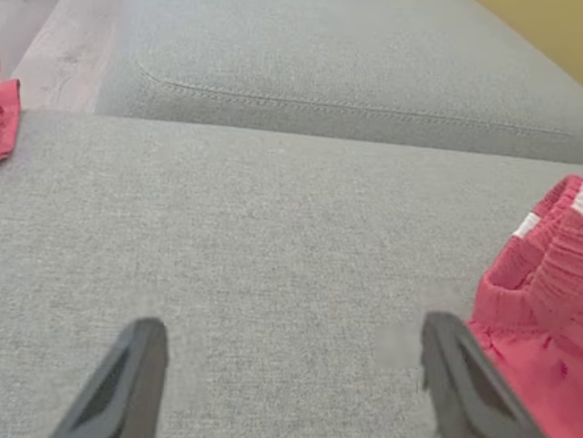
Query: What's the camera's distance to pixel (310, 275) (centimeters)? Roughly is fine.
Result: 29 cm
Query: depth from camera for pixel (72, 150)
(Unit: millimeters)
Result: 377 mm
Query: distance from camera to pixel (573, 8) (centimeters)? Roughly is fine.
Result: 92 cm
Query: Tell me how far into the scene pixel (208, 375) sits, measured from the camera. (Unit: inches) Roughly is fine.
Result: 9 in
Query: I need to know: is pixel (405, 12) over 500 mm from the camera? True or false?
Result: True
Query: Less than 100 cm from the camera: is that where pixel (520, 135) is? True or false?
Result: True
